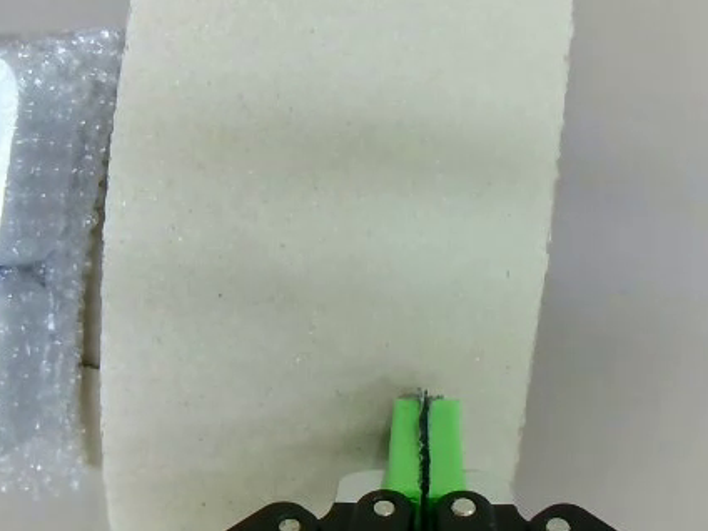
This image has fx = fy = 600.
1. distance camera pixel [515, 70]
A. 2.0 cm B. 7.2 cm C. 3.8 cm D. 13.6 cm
D.
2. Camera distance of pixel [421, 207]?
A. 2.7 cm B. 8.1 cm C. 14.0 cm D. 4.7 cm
C.
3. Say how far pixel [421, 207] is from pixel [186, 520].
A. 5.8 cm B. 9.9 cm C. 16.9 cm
B.
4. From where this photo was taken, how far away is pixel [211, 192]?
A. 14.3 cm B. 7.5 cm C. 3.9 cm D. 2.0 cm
A.
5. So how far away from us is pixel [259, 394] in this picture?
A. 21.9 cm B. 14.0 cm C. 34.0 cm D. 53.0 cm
B.
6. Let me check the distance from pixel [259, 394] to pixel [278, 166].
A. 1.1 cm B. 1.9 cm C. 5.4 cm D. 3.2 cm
C.
